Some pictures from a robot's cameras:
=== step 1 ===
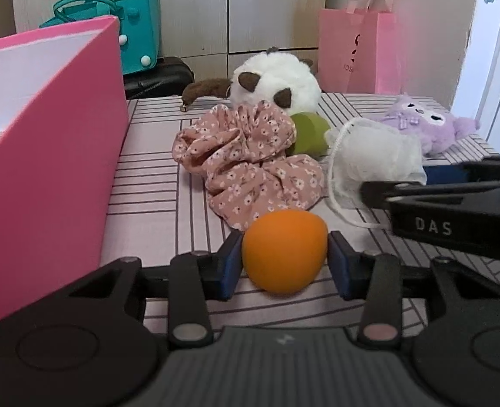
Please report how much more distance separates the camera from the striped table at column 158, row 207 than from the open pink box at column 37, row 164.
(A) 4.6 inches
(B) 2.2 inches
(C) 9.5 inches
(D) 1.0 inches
(A)
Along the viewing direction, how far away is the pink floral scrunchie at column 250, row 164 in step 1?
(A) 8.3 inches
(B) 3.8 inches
(A)
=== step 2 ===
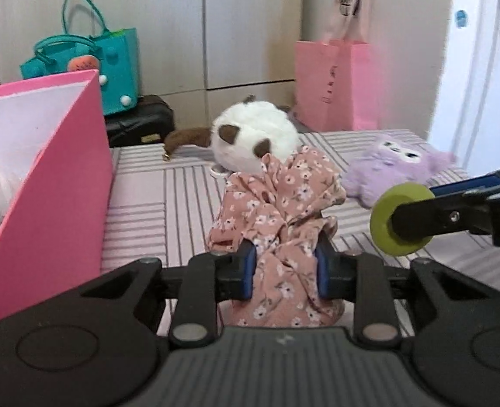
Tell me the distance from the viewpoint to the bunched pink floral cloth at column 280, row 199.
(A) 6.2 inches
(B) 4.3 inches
(A)
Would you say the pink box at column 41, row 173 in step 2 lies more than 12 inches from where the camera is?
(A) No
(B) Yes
(A)
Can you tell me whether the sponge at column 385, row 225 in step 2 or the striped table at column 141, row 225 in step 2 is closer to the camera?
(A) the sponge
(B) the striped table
(A)
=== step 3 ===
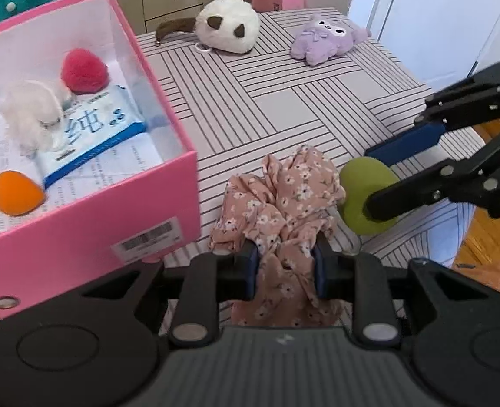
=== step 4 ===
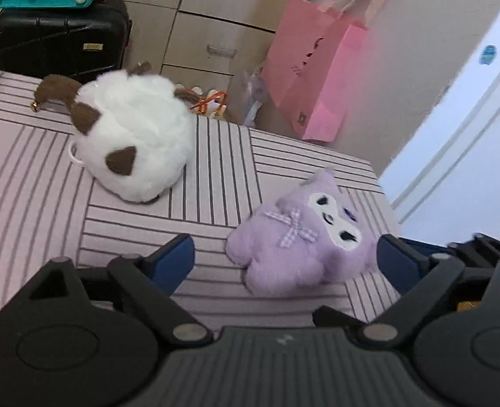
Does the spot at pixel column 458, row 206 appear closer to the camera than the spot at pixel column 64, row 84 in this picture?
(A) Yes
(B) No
(B)
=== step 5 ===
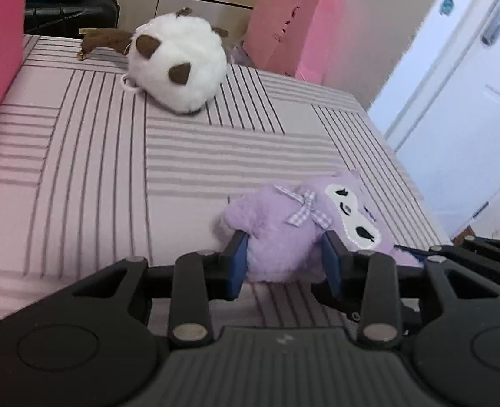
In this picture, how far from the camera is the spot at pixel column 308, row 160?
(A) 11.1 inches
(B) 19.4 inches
(A)
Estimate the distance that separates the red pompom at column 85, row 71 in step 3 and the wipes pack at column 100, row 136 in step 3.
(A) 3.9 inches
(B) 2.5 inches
(A)
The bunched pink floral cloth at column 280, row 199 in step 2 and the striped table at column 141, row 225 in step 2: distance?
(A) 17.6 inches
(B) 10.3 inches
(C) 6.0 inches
(C)
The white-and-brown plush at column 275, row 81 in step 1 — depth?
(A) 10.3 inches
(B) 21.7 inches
(A)
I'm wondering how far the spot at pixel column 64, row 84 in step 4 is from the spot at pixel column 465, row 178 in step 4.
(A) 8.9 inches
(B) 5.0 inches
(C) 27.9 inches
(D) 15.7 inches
(C)
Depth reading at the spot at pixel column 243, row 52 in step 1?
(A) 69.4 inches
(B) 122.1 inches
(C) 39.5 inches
(C)
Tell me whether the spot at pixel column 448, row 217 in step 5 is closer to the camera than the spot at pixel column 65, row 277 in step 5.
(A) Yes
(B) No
(B)
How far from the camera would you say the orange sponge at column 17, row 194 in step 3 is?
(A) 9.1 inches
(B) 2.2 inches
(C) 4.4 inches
(A)
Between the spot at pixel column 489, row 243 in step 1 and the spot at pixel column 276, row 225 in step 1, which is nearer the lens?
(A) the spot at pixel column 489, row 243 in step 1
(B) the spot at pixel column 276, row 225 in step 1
(A)
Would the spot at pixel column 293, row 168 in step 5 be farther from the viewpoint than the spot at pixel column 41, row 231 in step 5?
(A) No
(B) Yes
(B)
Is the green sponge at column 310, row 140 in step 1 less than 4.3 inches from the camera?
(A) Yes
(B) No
(B)
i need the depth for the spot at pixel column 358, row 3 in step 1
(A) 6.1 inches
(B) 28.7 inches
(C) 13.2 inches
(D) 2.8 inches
(B)
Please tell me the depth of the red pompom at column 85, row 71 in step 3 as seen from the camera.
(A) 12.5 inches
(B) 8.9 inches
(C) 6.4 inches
(A)
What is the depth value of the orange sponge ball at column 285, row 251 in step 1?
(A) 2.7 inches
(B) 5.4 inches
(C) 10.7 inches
(B)
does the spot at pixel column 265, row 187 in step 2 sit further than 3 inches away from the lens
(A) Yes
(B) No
(A)
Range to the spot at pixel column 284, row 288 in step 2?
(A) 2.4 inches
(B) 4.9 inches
(B)
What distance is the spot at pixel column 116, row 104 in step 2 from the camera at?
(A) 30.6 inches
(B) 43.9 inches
(A)
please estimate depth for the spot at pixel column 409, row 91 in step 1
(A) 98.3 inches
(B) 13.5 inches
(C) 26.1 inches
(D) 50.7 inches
(C)
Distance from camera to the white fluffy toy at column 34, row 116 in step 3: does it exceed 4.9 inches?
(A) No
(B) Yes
(B)
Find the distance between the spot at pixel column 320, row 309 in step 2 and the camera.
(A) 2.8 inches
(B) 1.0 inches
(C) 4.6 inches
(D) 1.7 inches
(C)
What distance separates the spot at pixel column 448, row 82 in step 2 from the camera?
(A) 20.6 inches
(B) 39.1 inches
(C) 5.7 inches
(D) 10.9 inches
(A)
